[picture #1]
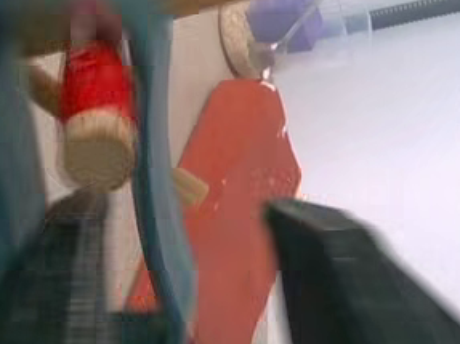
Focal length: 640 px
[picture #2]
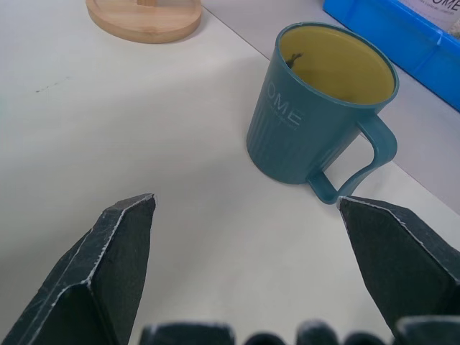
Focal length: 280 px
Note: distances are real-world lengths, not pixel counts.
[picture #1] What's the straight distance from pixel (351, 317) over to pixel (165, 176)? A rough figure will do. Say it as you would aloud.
forty millimetres
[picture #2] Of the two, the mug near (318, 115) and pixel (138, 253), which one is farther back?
the mug near (318, 115)
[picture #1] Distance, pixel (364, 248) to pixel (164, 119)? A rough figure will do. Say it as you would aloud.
thirty-six millimetres
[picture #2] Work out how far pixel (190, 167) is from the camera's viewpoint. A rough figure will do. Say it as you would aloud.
two hundred twenty-four millimetres
